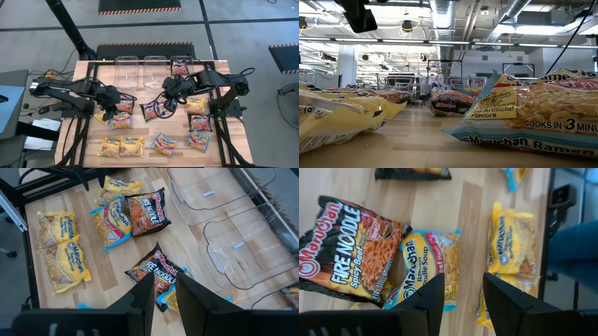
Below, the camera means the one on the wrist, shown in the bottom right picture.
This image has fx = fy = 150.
Prompt: How much lateral travel brings the tool tip in line with the dark Fire Noodle packet at (351, 252) in inches?
Response: 5.4 in to the left

Prompt: What's the approach distance from the fingertips to the blue-edged packet at (432, 268) in inches?
Response: 4.4 in

Prompt: What lateral offset separates the blue-edged packet at (432, 268) from the gripper's fingertips in inches?
Response: 1.5 in to the left

Prompt: distance from camera to the dark Fire Noodle packet at (351, 252) in inches?
Response: 7.5 in

